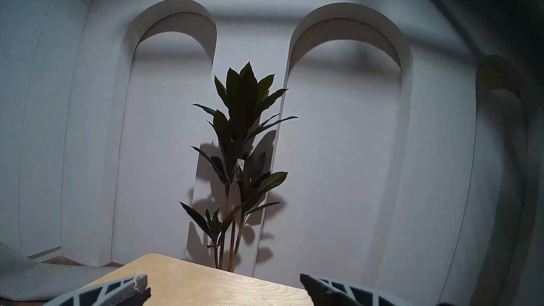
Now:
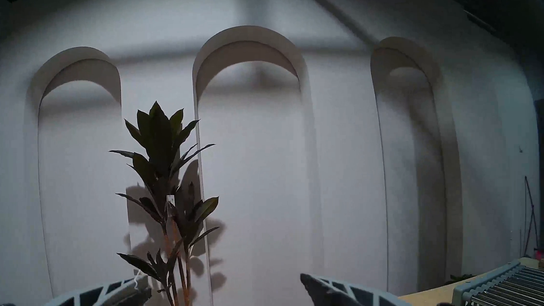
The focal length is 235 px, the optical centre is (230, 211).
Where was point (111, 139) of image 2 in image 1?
[197, 93]
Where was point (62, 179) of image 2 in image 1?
[144, 123]
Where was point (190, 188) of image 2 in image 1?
[262, 157]
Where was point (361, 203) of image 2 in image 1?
[436, 218]
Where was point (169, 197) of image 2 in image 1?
[239, 161]
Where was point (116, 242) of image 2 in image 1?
[180, 193]
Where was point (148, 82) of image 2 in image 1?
[244, 43]
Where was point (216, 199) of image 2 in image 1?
[284, 174]
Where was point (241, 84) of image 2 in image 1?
[340, 61]
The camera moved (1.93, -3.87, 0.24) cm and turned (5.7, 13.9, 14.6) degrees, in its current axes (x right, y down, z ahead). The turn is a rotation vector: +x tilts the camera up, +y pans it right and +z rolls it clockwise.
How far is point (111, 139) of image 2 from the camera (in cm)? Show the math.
Match in image 1: (197, 93)
Lens distortion: small
With the camera's turn undone = (197, 93) rotated by (-5.7, -13.9, -14.6) degrees = (111, 132)
Parallax in y = 132 − 139 = -7 px, too small to triangulate
Estimated depth ≈ 166.0 cm
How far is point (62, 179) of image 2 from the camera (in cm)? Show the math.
Match in image 1: (144, 123)
Lens distortion: too large to triangulate
Estimated depth ≈ 165.9 cm
